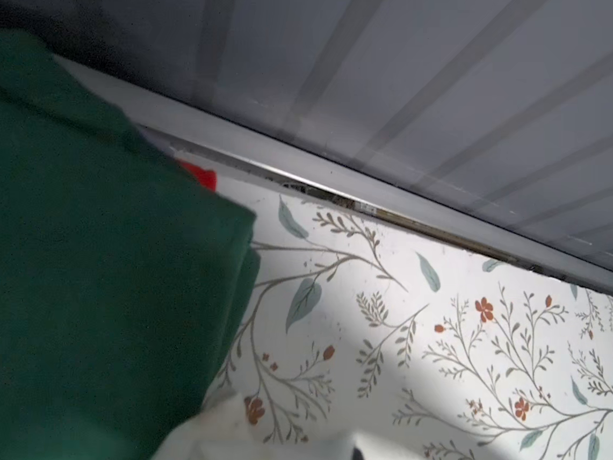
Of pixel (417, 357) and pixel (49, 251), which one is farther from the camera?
Pixel (417, 357).
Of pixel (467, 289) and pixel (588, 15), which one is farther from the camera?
Pixel (467, 289).
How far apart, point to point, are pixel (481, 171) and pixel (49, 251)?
254 mm.
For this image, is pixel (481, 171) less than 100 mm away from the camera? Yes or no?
No.
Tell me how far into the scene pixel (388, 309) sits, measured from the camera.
233 mm.
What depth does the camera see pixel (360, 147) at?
259 mm.
